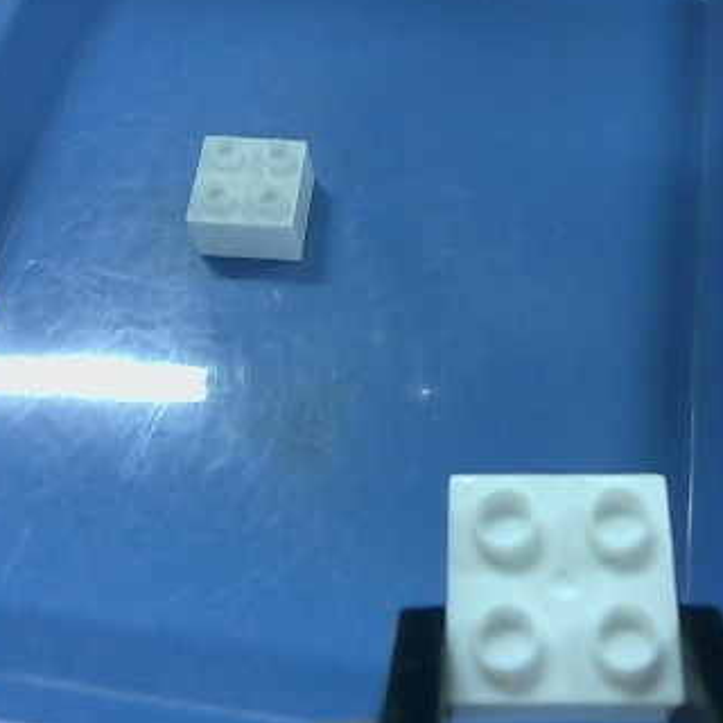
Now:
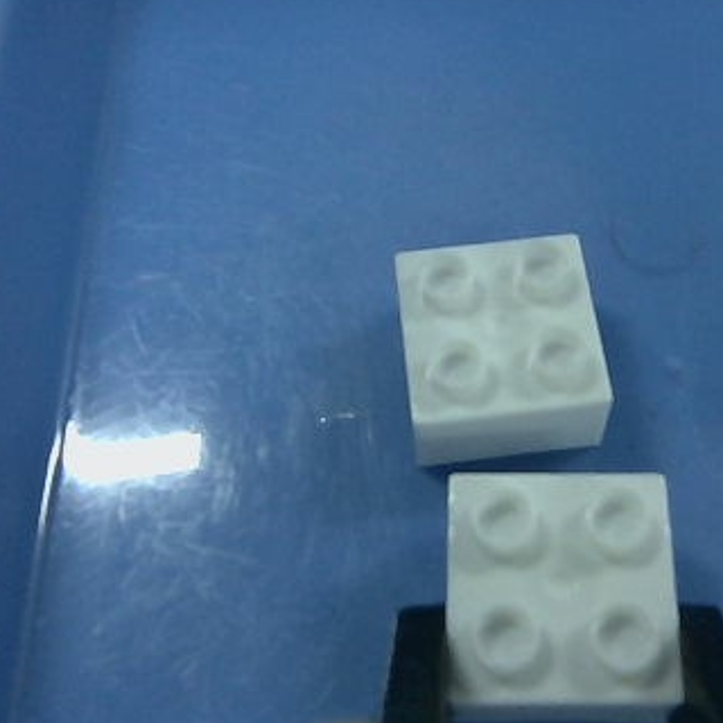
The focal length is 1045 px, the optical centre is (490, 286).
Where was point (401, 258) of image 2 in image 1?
[206, 138]
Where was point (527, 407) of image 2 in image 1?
[245, 222]
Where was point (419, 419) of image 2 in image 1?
[189, 219]
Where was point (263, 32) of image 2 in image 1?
[189, 8]
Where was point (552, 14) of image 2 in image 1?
[363, 23]
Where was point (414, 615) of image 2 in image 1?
on the gripper
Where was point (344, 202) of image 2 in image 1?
[204, 111]
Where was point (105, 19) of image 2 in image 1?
out of view
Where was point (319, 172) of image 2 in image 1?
[196, 93]
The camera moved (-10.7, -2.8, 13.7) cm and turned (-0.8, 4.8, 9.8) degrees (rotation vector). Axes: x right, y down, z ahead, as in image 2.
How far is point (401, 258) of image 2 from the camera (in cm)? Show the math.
Same point in image 1: (206, 138)
Lens distortion: small
Without the rotation = (206, 138) rotated by (0.8, -4.8, -9.8) degrees = (86, 178)
Parallax in x = 86 - 401 = -315 px
Pixels from centre = 86 - 490 = -404 px
Depth = (focal length · move right - pixels from centre · move ahead) / parallax = (1045 · (-10.7) - (-404) · 13.7) / (-315) = (-11181.5 - (-5534.8)) / (-315) = -5646.7 / (-315) = 17.9 cm
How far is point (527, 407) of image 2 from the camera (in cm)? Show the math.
Same point in image 1: (245, 222)
Lens distortion: small
Without the rotation = (245, 222) rotated by (0.8, -4.8, -9.8) degrees = (142, 257)
Parallax in x = 142 - 527 = -385 px
Pixels from centre = 142 - 490 = -348 px
Depth = (focal length · move right - pixels from centre · move ahead) / parallax = (1045 · (-10.7) - (-348) · 13.7) / (-385) = (-11181.5 - (-4767.6)) / (-385) = -6413.9 / (-385) = 16.7 cm
